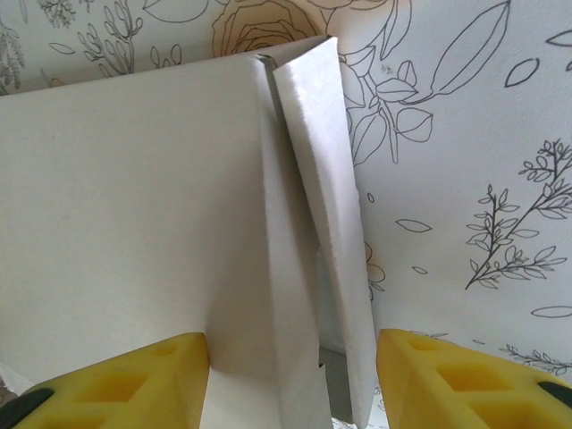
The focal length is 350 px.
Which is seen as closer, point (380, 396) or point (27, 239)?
point (27, 239)

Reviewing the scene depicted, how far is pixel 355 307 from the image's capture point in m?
0.099

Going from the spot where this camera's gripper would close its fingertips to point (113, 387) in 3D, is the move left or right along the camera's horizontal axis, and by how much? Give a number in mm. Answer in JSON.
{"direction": "left", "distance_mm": 38}

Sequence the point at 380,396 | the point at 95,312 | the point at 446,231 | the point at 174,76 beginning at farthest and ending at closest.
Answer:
the point at 380,396 → the point at 95,312 → the point at 446,231 → the point at 174,76

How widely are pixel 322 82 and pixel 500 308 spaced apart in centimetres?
8.7

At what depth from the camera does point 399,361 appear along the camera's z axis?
0.077 m

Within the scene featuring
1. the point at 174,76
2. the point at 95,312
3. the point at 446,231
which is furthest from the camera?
the point at 95,312

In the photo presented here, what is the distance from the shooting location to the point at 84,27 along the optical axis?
12.1 centimetres

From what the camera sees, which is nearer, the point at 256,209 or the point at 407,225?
the point at 256,209

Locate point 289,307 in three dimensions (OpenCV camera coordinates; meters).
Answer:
(0.000, 0.021, 0.081)

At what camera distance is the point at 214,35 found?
9.8 cm

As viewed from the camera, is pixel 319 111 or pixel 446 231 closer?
pixel 319 111

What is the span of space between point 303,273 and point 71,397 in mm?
52

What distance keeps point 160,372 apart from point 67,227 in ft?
0.211

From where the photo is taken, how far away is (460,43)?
72 mm

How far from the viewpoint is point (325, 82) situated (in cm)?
7.6

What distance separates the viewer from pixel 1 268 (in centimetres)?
15.3

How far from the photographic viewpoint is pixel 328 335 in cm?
11.2

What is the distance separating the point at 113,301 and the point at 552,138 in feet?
0.414

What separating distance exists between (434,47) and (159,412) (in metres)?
0.091

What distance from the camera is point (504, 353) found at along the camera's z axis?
11.5 cm

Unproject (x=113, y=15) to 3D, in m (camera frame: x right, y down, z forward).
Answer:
(-0.056, -0.064, 0.112)

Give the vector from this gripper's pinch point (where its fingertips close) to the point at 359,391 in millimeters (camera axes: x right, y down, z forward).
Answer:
(21, 20, 16)

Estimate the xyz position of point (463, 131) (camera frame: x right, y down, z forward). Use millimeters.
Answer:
(41, -19, 82)

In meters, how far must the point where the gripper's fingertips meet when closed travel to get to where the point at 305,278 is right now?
0.021

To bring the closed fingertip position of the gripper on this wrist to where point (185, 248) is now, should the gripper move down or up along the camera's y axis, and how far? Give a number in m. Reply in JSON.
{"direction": "up", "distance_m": 0.027}

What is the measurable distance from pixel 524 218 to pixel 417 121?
0.036m
